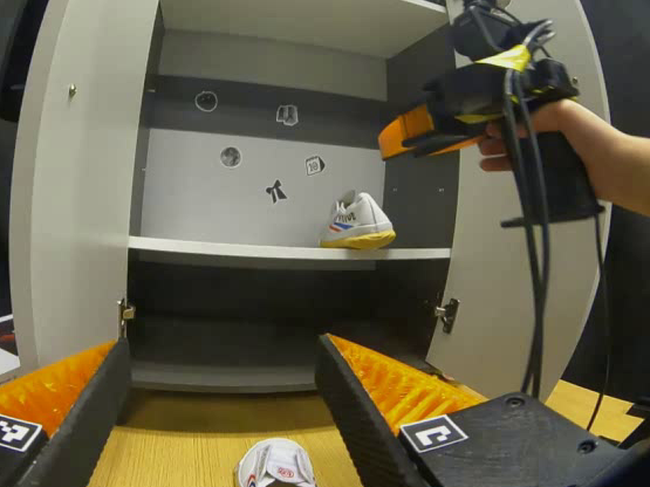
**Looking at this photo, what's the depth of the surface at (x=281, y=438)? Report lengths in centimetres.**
48.4

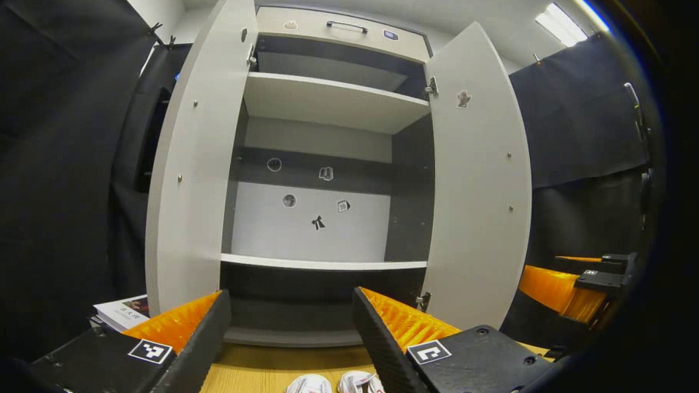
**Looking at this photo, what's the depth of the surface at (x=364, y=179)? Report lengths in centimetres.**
73.4

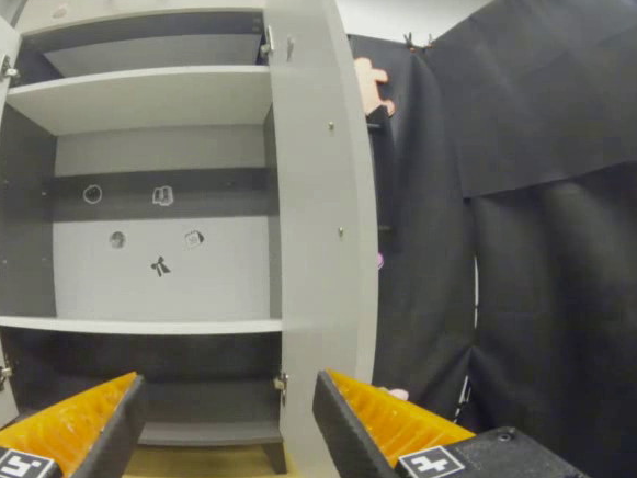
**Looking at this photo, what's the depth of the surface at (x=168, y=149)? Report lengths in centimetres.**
71.0

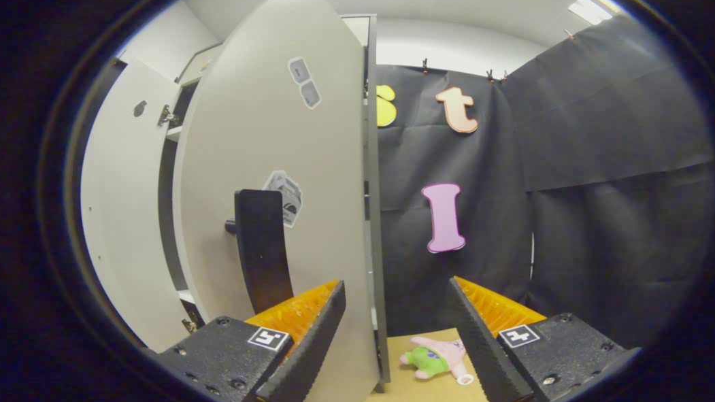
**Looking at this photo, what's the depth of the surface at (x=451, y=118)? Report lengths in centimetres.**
85.6

